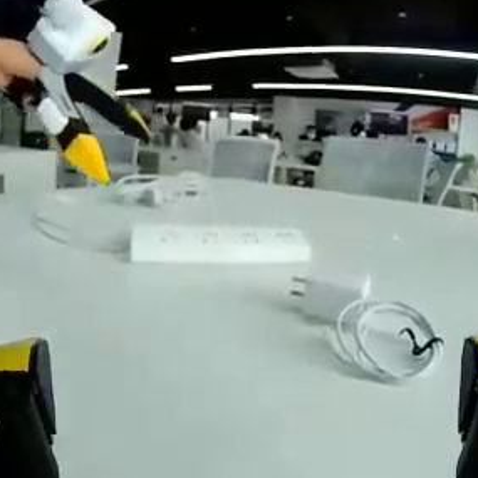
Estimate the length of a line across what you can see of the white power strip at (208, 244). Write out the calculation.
Physical size ≈ 20.4 cm
Endpoints: (131, 244), (309, 244)
Size in the image = 309 − 131 = 178 px
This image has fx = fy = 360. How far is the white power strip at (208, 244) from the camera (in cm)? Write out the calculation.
Distance from the camera = focal length × physical size ÷ size in the image = 360 × 20.4 ÷ 178 = 41.3 cm
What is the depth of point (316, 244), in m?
0.49
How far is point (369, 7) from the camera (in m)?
3.27
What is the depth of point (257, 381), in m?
0.18
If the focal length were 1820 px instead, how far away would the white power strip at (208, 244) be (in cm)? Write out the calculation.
Distance from the camera = focal length × physical size ÷ size in the image = 1820 × 20.4 ÷ 178 = 208.6 cm
